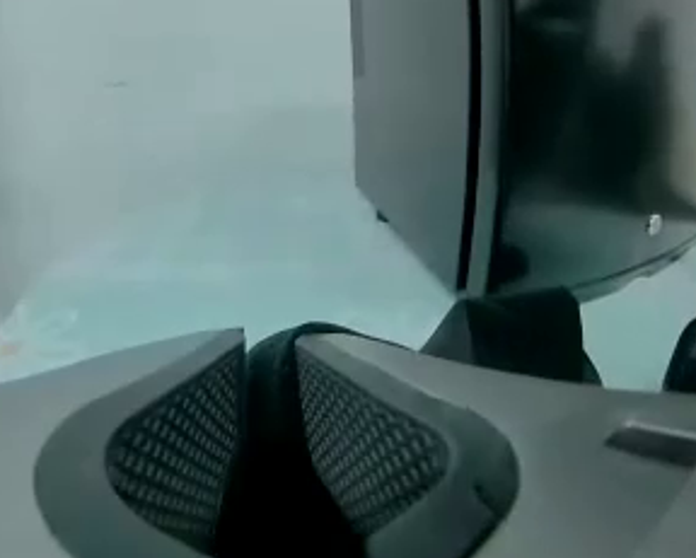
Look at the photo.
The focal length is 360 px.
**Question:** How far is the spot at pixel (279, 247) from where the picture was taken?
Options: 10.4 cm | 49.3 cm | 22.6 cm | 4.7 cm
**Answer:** 49.3 cm

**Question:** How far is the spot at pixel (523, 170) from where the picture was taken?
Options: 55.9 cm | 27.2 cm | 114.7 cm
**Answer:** 27.2 cm

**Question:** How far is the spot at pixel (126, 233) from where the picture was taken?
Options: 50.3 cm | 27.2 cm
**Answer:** 50.3 cm

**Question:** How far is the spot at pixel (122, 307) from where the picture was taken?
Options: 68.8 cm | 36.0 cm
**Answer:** 36.0 cm

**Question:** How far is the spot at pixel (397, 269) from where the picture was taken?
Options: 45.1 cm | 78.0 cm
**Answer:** 45.1 cm

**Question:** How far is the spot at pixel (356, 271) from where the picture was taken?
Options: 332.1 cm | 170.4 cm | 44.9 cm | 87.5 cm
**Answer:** 44.9 cm

